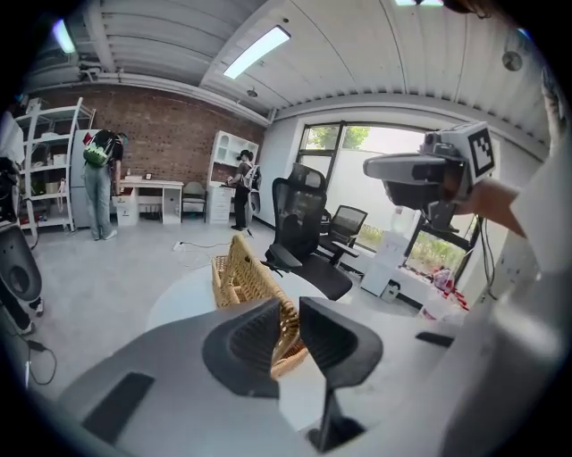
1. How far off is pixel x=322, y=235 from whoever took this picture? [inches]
82.4 inches.
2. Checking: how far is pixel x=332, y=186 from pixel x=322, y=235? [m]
1.118 metres.
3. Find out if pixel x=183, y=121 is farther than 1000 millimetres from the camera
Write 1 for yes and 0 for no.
1
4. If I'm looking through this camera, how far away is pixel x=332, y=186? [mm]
2548 millimetres.
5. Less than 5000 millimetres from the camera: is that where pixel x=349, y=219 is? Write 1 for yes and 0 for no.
1
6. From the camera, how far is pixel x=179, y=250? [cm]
144.2 centimetres.
